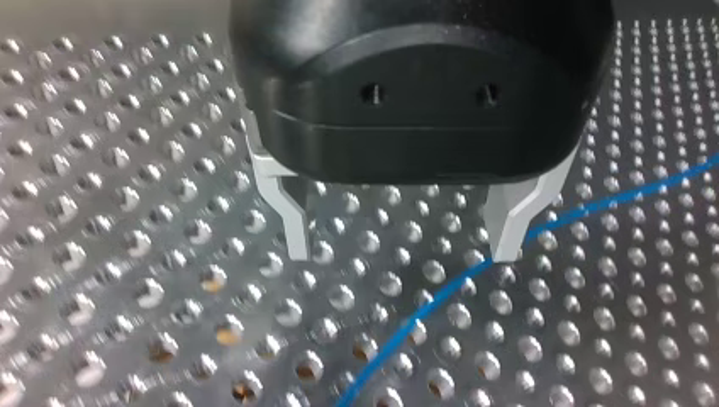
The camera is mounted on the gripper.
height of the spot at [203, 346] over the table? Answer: About 0.0 centimeters.
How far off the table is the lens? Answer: About 15.8 centimeters.
